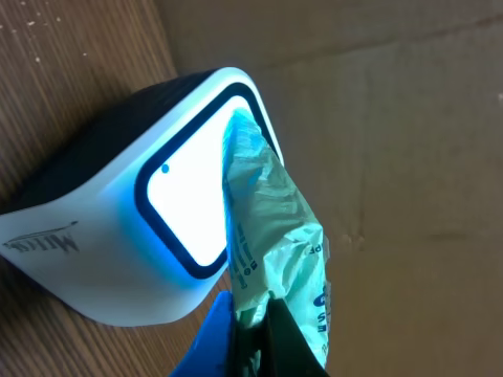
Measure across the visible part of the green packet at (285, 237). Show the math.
Actual size ~ 2.8 cm
Edge pixels: (228, 242), (323, 235)
Apparent size = sqrt((323 - 228)**2 + (242 - 235)**2) = 95 px
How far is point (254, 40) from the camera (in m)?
0.245
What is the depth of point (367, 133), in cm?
24.1
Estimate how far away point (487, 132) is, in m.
0.213
